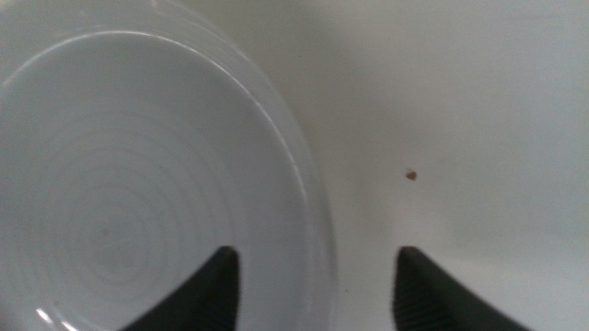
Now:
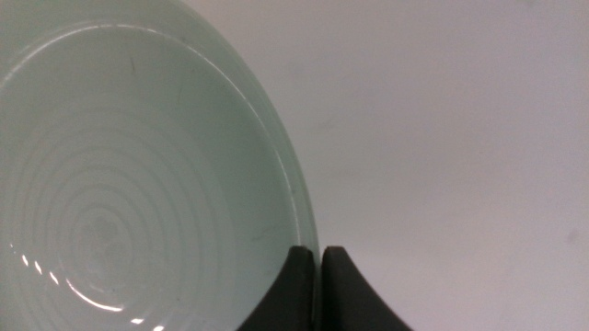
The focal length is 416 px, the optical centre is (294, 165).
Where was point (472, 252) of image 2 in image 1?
out of view
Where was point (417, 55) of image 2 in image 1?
out of view
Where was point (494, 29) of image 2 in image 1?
out of view
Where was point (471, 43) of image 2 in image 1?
out of view
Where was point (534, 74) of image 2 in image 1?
out of view
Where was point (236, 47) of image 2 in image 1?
out of view
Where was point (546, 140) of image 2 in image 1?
out of view
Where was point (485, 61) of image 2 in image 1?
out of view
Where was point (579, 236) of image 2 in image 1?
out of view
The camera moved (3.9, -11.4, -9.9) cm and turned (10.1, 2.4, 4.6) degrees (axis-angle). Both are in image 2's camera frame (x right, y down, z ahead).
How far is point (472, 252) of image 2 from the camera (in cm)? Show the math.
In image 1: out of view, so can't triangulate
Depth by eye ≈ 22.6 cm
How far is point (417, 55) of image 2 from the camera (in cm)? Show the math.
In image 1: out of view, so can't triangulate
Depth by eye ≈ 24.6 cm
